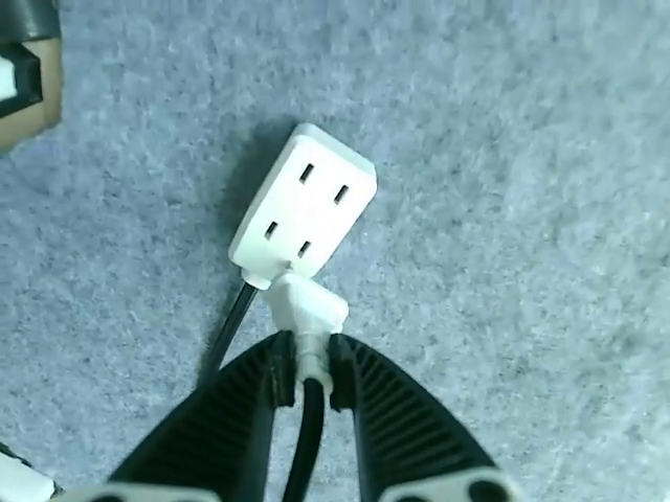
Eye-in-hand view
What would you say the width of the white rectangular outlet socket block at x=319, y=185 is? Approximately 0.028 meters.
Before I go further, how long is the white rectangular outlet socket block at x=319, y=185? Approximately 0.056 meters.
From the camera, how far is the white rectangular outlet socket block at x=319, y=185? Approximately 0.137 meters.
